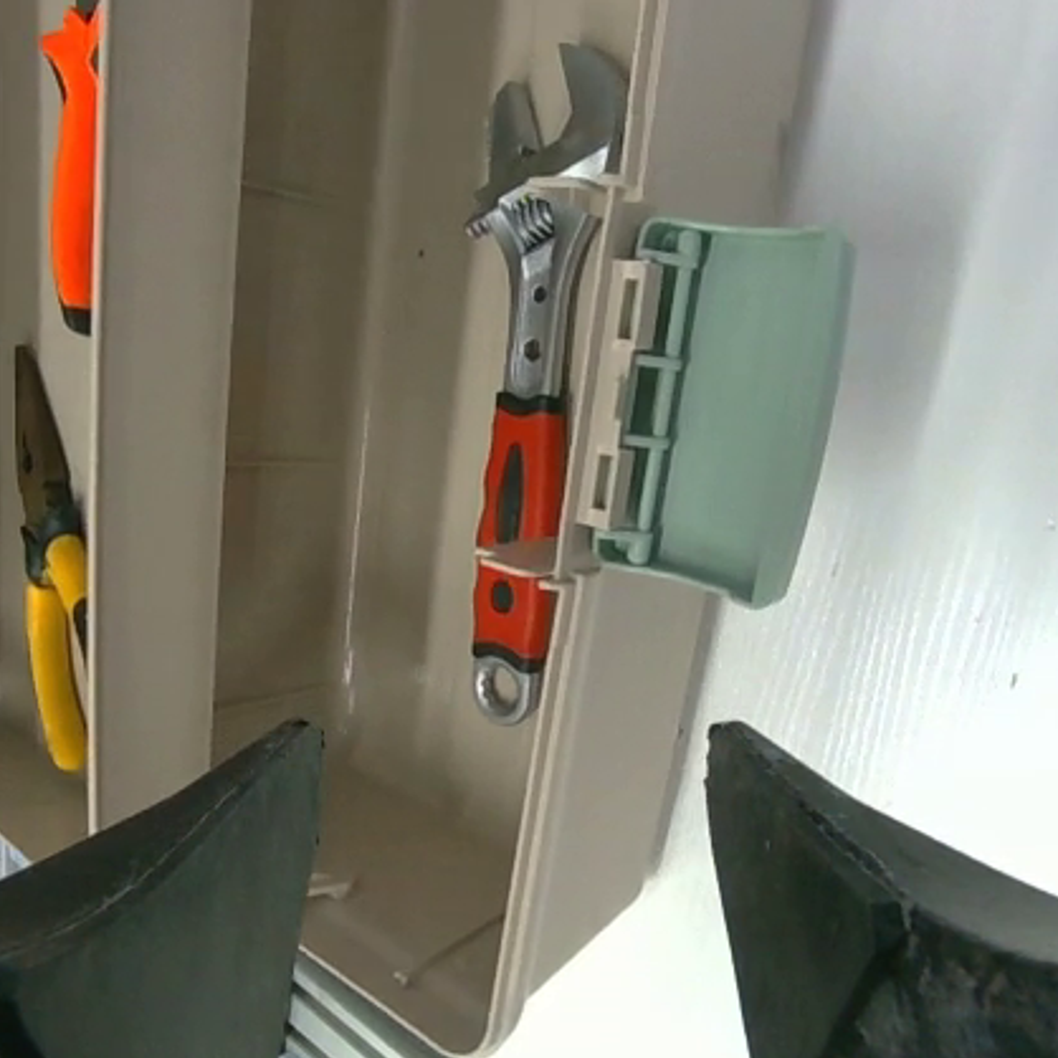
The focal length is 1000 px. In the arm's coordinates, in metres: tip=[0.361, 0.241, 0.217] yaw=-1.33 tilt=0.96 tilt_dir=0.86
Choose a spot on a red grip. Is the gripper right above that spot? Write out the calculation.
Red grip: pixel (522, 504)
Spot straight below the gripper: (941, 605)
Offset right in the picture ≈ -0.141 m
Offset up in the picture ≈ 0.029 m
Picture right, in the arm's axes = (cos(yaw), sin(yaw)) = (cos(-1.33), sin(-1.33)) = (0.238, -0.971)
Picture up, in the arm's axes = (-sin(yaw), cos(yaw)) = (0.971, 0.238)
Move = offset right · picture right + offset up · picture up = -0.141 · (0.238, -0.971) + 0.029 · (0.971, 0.238) = (-0.005, 0.144) m
Target = tip + move = (0.361, 0.241) + (-0.005, 0.144) = (0.356, 0.385) m
Length of the move = √((-0.005)² + 0.144²) = 0.144 m
Lined up (within 0.02 m)? 0.144 ≥ 0.02, so no
